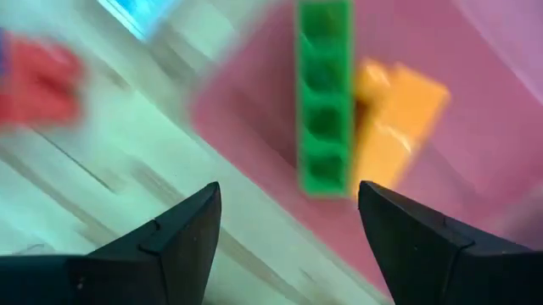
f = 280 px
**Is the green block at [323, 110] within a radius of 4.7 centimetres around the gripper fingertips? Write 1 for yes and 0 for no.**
0

